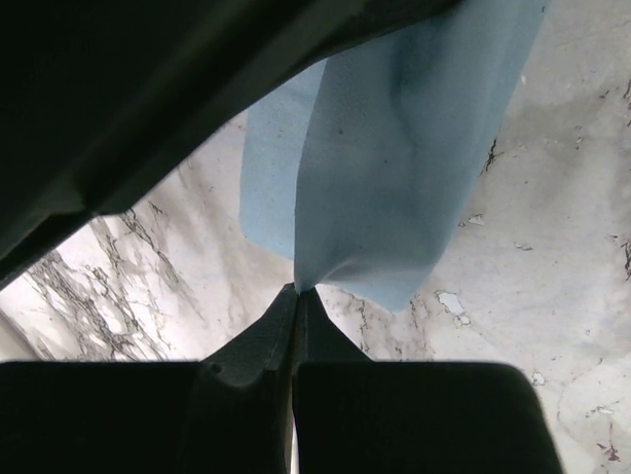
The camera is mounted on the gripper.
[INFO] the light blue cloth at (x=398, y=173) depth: 13 cm
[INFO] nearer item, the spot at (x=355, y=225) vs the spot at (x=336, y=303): the spot at (x=355, y=225)
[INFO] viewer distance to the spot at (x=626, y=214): 12 cm
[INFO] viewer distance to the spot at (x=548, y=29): 10 cm
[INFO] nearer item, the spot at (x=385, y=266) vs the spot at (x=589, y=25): the spot at (x=589, y=25)
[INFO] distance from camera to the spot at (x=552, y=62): 10 cm
